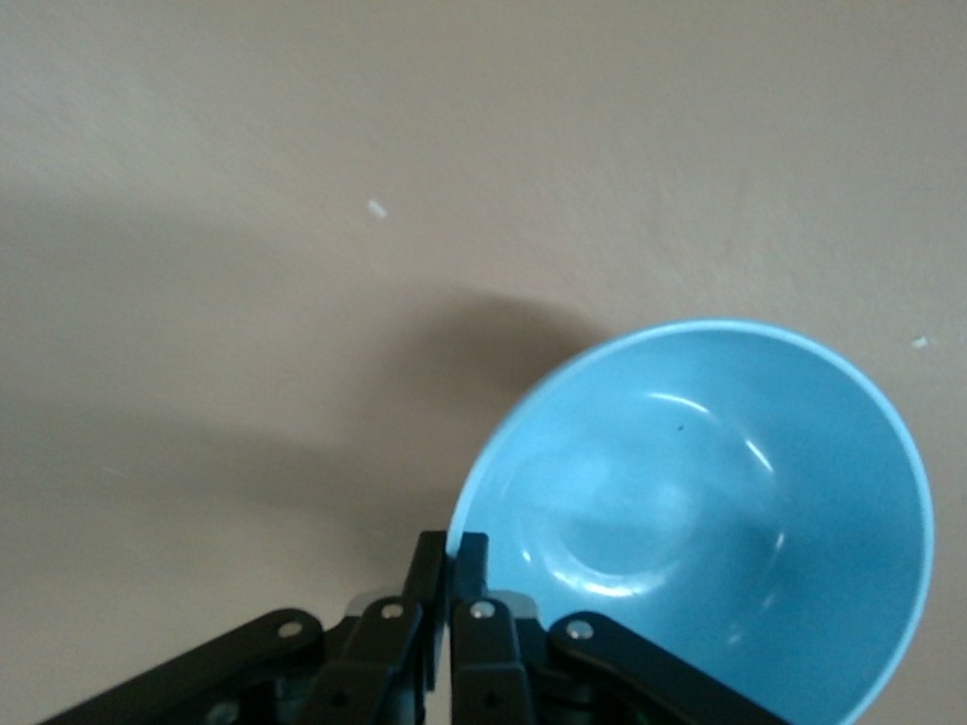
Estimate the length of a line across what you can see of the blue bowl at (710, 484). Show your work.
Real size ≈ 12.2 cm
Edge pixels: (510, 416), (929, 581)
Apparent size = √((929 - 510)² + (581 - 416)²) = 450 px
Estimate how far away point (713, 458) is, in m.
0.195
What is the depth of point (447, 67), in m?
0.202
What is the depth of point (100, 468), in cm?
21.2
